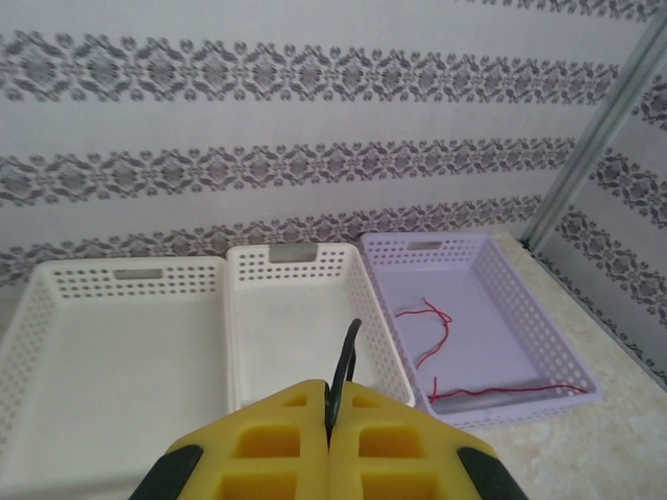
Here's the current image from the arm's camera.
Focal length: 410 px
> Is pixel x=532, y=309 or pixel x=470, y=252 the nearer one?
Pixel x=532, y=309.
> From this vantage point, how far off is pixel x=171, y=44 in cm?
Approx. 44.9 cm.
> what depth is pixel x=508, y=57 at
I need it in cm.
Approx. 60.9 cm.
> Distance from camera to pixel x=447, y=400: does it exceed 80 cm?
No.
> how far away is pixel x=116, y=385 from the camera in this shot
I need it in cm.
Approx. 52.7 cm.
